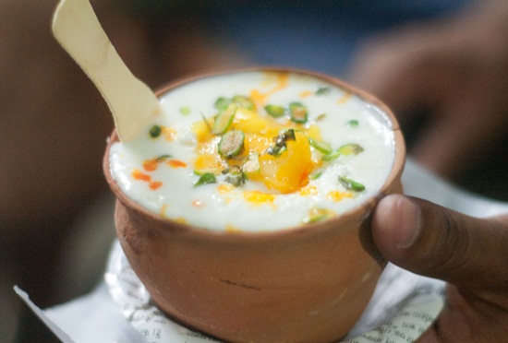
Query: Any idea how far the mango pulp topping at (259, 142) is from the white yogurt drink at (257, 153)? In cm, please. Answer in JSON.
Result: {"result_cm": 0.7}
Query: The cup rim at (285, 231) and the chopped pistachio at (318, 215): distance? In cm, please. Answer in JSON.
Result: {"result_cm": 1.1}
Query: If I drew a straight line from the surface at (386, 182) to the surface at (327, 145), how long would it be? In cm, please. Answer in JSON.
Result: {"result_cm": 2.3}
Query: Camera-to-chopped pistachio at (318, 215) range? In cm, please. Answer in JSON.
Result: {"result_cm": 20.3}
Query: Who's farther from the camera here, the mango pulp topping or the cup rim? Answer in JSON.
Result: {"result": "mango pulp topping"}
Query: Estimate depth: the white yogurt drink. In cm, please. Answer in JSON.
Result: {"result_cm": 22.4}
Query: From the viewpoint of this shot, is the surface at (327, 145) under 11 cm away? Answer in JSON.
Result: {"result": false}
Query: I want to know how far the surface at (199, 290) is from the camera. In cm, please. Answer in JSON.
Result: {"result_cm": 21.0}
